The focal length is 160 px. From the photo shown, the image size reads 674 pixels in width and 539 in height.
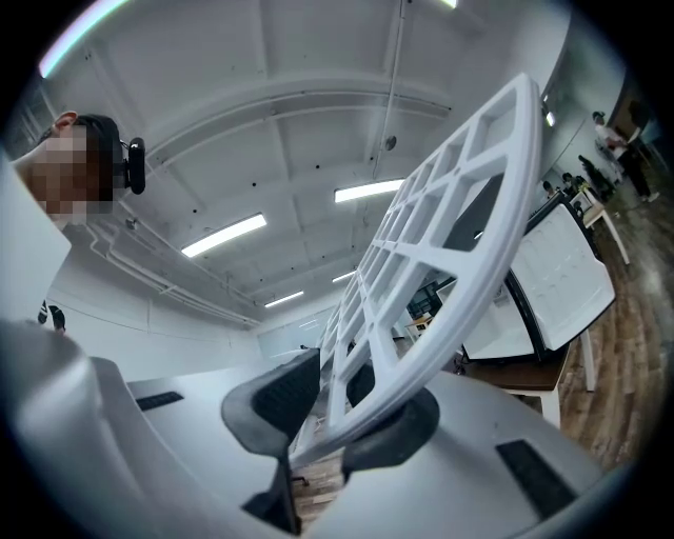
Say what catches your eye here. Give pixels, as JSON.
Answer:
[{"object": "shelf", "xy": [442, 243]}]

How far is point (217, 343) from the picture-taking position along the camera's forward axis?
3.212 meters

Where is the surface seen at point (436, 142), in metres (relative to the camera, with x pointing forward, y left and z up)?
(2.214, -1.948, 2.408)

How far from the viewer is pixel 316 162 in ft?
7.547

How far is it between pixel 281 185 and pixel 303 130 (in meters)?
0.965

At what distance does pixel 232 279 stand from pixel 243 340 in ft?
6.501

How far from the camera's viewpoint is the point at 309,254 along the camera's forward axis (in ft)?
15.236

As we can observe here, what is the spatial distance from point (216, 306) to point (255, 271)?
1.484m

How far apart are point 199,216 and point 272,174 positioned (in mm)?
1425

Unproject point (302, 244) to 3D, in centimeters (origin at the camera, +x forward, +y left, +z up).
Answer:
(413.0, 81.1, 66.3)

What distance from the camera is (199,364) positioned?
237.1 cm

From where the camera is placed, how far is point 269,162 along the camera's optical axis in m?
1.984

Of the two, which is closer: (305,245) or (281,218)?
(281,218)

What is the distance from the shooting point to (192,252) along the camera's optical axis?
5.538 ft

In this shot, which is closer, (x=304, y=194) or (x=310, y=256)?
(x=304, y=194)

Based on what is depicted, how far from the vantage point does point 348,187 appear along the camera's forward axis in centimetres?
198.5

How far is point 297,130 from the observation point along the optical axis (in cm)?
171.8

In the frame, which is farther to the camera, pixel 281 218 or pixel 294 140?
pixel 281 218
